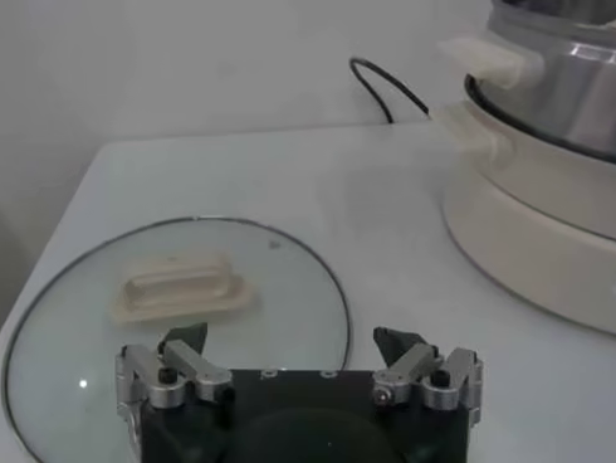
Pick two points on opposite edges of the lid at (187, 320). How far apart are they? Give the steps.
Physical size: about 28.7 cm
Edge pixels: (3, 400), (323, 262)
Size in pixels = sqrt((323 - 3)^2 + (400 - 262)^2) = 348 px
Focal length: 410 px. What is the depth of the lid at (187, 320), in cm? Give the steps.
Depth = focal length * physical size / size in pixels = 410 * 28.7 / 348 = 33.8 cm
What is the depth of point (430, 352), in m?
0.182
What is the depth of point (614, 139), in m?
0.269
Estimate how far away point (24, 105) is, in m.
0.597
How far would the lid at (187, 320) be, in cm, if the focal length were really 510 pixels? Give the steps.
Depth = focal length * physical size / size in pixels = 510 * 28.7 / 348 = 42.1 cm
